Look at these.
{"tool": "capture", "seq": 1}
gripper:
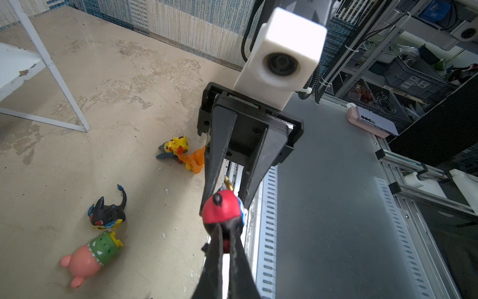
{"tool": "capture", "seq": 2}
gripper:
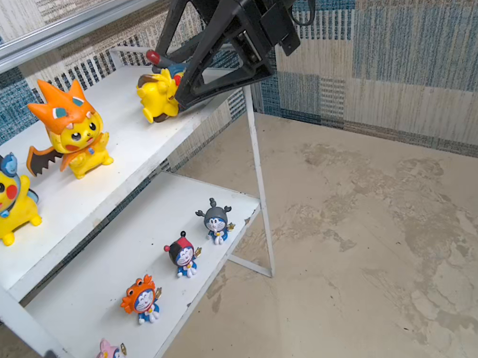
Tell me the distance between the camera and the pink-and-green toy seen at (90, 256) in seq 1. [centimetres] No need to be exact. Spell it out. Twenty-four centimetres
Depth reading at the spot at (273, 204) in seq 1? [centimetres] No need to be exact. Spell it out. Forty centimetres
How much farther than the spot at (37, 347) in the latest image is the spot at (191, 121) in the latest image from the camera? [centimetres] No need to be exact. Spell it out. Ten centimetres
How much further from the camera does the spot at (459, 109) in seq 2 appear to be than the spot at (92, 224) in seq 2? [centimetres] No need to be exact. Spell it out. Forty-nine centimetres
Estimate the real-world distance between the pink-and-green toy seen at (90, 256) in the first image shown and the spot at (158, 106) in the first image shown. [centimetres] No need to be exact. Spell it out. Thirty-four centimetres
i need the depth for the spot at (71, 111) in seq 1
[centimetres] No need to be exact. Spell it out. Forty centimetres
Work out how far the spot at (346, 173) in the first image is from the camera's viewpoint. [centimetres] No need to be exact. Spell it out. Fifty-one centimetres
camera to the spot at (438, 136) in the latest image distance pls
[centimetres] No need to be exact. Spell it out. Seventy-six centimetres
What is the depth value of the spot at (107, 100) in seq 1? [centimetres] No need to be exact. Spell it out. Forty-four centimetres
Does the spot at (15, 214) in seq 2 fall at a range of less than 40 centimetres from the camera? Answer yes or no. Yes
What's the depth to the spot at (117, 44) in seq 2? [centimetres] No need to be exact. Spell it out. Sixty-six centimetres
